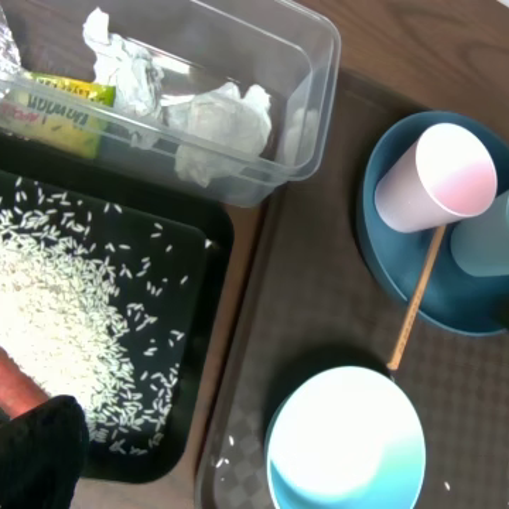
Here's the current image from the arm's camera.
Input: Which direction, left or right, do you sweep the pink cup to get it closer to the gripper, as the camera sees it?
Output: left
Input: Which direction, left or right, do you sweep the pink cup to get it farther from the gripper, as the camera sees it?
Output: right
